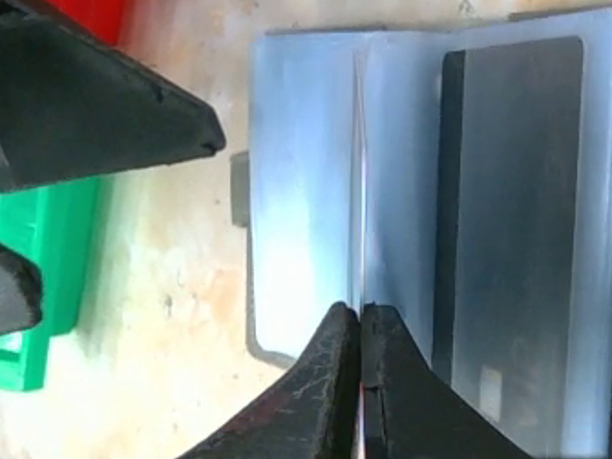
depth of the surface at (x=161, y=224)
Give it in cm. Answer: ~31.4 cm.
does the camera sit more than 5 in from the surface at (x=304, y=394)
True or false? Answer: False.
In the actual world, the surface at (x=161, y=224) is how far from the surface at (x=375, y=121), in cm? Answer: ~16.0 cm.
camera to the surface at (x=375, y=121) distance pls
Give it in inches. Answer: ~6.7 in.
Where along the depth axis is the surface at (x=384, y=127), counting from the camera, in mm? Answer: ~171 mm.
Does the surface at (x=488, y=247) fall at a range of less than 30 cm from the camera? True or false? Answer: True.
